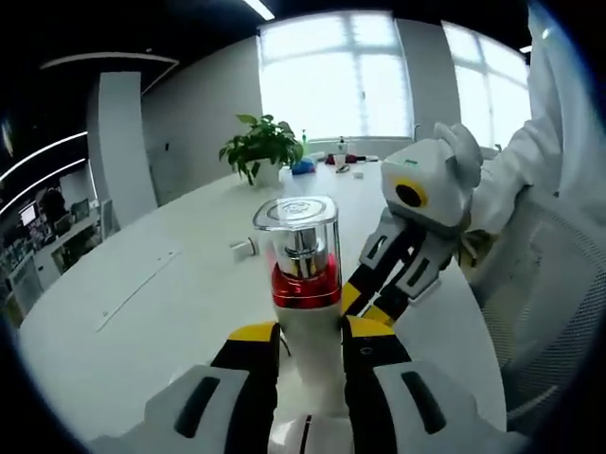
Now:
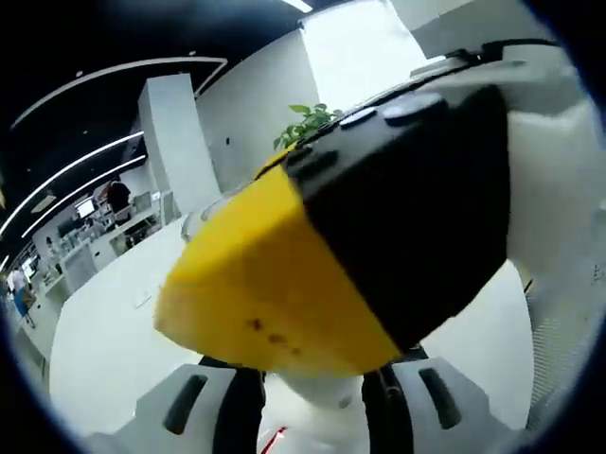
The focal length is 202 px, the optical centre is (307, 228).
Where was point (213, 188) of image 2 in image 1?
[150, 197]
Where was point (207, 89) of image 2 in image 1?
[154, 90]
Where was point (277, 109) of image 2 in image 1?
[222, 117]
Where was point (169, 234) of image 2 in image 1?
[116, 246]
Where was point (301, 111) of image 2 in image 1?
[248, 121]
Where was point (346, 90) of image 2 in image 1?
[289, 101]
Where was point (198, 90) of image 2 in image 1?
[145, 90]
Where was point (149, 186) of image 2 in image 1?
[87, 193]
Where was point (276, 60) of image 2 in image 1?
[226, 66]
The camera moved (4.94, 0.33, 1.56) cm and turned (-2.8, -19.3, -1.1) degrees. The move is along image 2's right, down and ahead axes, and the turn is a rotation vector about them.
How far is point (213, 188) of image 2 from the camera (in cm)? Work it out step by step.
Match in image 1: (150, 197)
Lens distortion: too large to triangulate
Depth ≈ 270.4 cm
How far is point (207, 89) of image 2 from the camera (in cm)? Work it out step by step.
Match in image 1: (154, 90)
Lens distortion: too large to triangulate
Depth ≈ 280.5 cm
